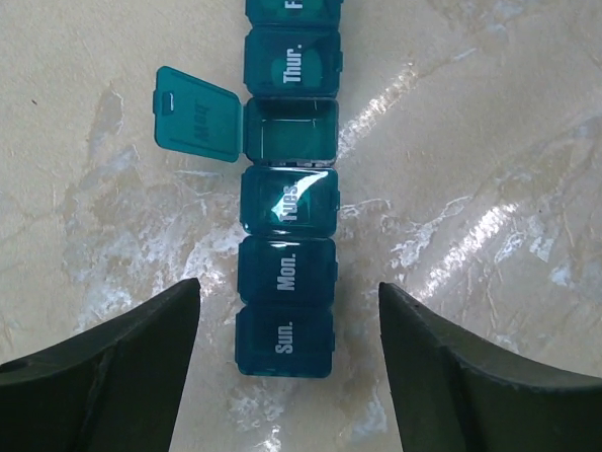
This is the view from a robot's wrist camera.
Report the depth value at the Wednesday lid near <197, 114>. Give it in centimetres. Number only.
14.5
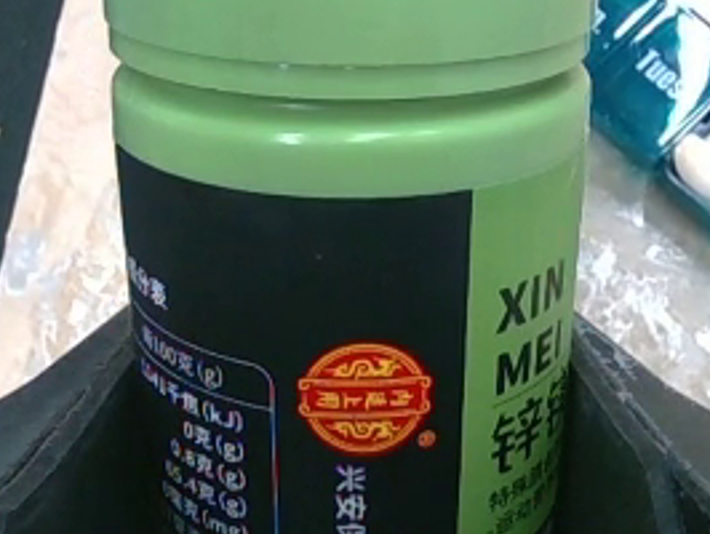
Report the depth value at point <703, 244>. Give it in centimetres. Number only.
28.5
